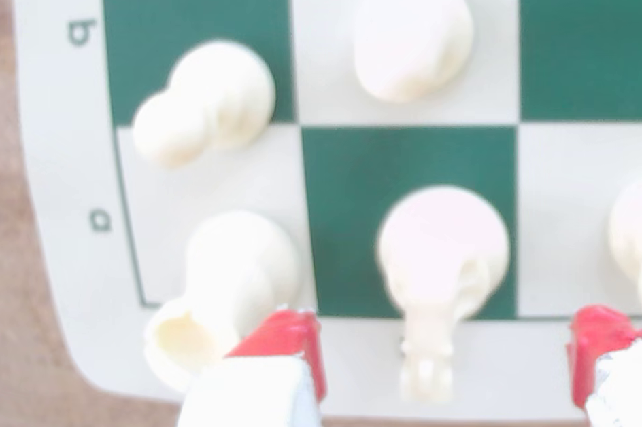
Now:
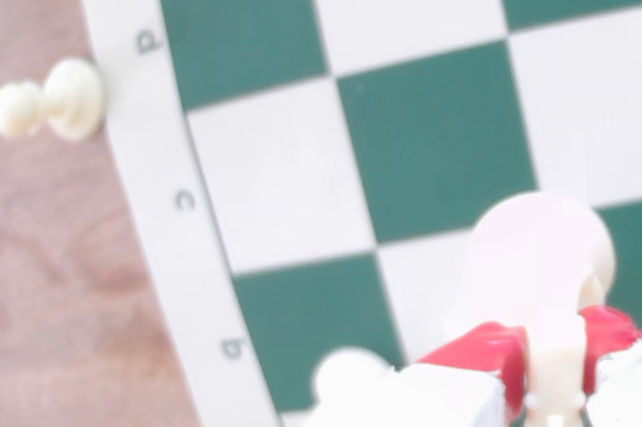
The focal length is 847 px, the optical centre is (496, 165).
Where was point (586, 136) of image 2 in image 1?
out of view
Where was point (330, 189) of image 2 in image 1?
out of view
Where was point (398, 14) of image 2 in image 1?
out of view
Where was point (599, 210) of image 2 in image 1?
out of view
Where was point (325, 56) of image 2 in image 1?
out of view
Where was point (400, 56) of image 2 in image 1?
out of view
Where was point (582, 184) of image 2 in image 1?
out of view
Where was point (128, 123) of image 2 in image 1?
out of view
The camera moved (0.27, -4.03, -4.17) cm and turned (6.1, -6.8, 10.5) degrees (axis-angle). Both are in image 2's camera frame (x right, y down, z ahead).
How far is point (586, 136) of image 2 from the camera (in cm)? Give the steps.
In image 1: out of view, so can't triangulate
Depth by eye ≈ 16.9 cm
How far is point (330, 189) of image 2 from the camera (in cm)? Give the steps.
In image 1: out of view, so can't triangulate
Depth by eye ≈ 17.7 cm
